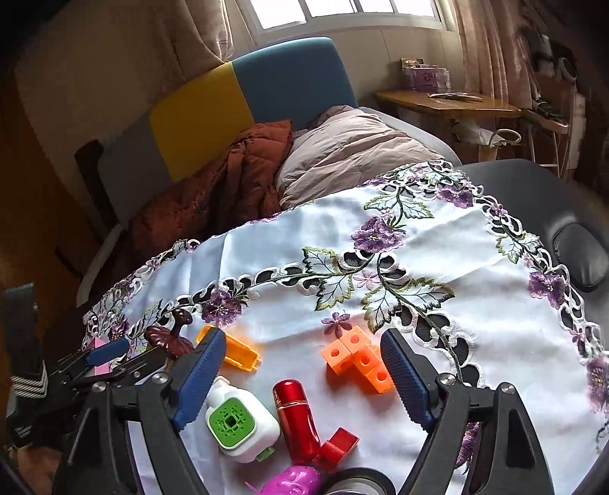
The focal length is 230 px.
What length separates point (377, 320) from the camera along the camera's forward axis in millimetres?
210

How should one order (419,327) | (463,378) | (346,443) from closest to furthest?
(346,443) < (463,378) < (419,327)

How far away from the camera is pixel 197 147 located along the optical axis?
0.711 meters

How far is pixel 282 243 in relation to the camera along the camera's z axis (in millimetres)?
321

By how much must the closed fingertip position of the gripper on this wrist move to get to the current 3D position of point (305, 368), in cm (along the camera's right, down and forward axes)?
(0.1, 5.6, 7.0)

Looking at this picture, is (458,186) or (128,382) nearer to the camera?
(128,382)

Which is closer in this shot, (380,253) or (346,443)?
(346,443)

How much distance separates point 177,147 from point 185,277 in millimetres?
652

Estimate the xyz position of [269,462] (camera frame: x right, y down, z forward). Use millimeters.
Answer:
(-28, 164, 144)

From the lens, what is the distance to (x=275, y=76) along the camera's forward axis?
0.609 m

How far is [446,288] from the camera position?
204 mm

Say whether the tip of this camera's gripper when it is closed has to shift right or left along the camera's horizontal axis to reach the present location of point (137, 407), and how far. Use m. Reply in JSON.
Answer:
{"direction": "left", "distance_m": 0.058}

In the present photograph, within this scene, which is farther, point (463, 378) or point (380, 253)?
point (380, 253)

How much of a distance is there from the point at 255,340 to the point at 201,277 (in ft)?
0.486

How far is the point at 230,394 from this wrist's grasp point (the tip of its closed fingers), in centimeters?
9.4

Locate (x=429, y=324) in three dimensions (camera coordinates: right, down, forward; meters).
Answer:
(0.117, 0.053, 0.188)

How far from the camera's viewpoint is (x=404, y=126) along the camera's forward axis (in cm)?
52.6

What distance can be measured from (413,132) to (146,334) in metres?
0.681

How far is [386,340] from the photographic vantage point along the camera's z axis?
0.360 feet

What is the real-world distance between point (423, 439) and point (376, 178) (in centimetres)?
38.1

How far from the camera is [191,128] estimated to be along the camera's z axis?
2.200 ft

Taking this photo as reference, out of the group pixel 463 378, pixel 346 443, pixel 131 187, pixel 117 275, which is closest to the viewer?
pixel 346 443

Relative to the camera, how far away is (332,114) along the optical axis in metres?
0.665

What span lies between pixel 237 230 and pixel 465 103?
0.889m

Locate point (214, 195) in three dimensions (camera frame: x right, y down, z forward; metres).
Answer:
(-0.235, -0.187, 0.567)

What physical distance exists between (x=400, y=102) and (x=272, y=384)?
0.958m

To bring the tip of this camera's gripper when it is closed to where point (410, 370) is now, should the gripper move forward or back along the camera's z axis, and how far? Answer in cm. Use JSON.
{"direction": "back", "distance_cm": 5.0}
